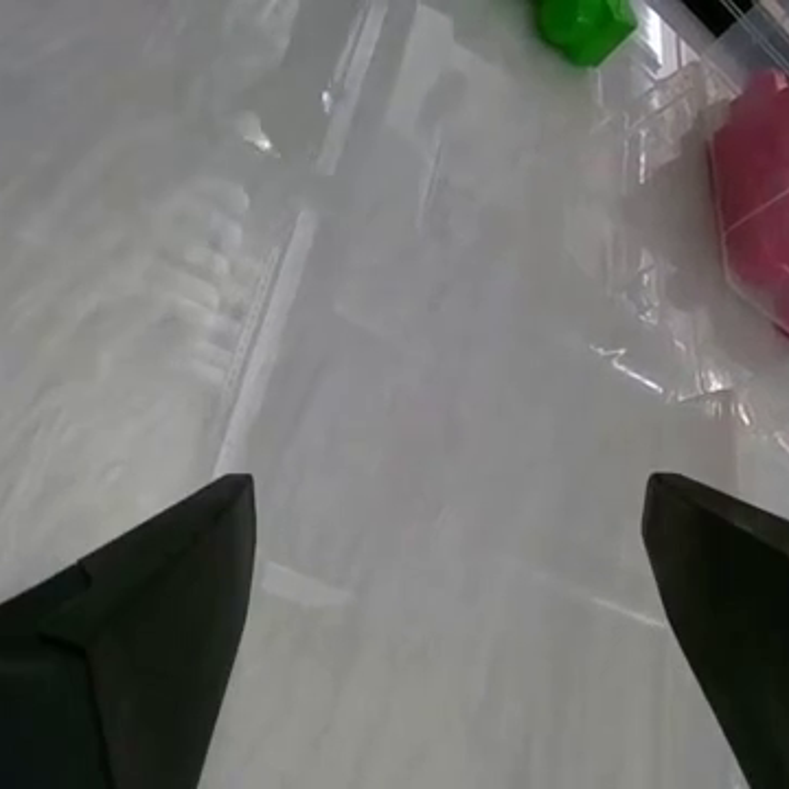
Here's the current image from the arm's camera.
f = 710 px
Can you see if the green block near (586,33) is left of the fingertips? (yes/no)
No.
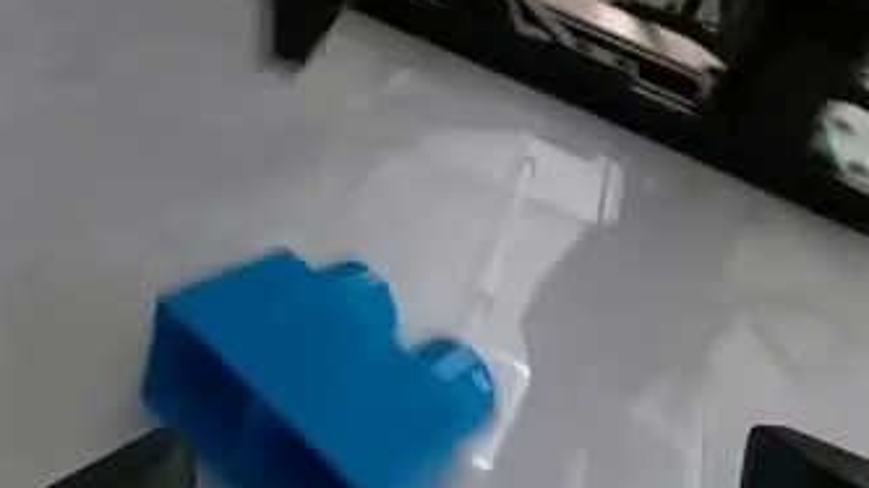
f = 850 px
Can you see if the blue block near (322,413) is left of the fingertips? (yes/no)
Yes.
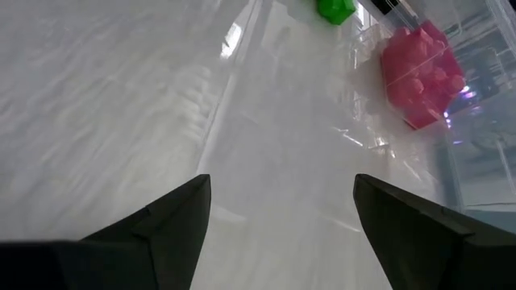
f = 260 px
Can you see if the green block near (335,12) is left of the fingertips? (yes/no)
No.
